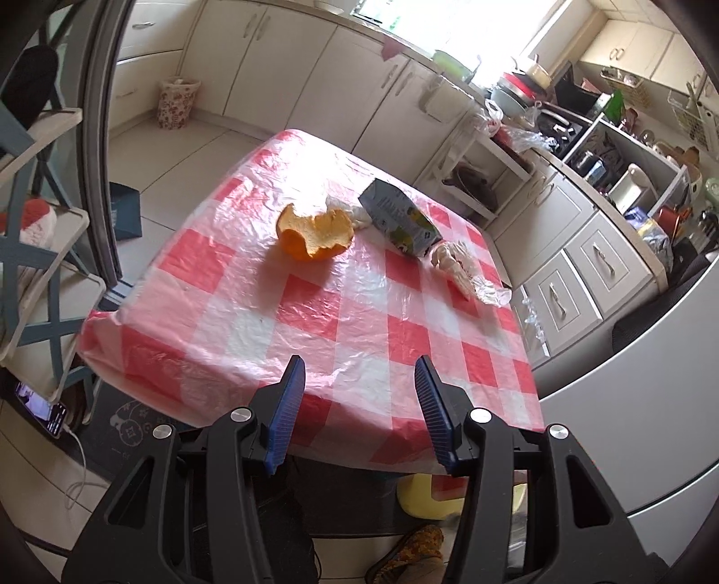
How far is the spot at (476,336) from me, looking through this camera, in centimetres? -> 34.4 centimetres
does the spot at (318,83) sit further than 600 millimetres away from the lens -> yes
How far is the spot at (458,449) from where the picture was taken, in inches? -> 2.6 inches
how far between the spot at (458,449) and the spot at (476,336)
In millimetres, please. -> 308 millimetres
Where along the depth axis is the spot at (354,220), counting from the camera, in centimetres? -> 35.2 centimetres
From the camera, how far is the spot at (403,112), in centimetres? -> 109.0 centimetres
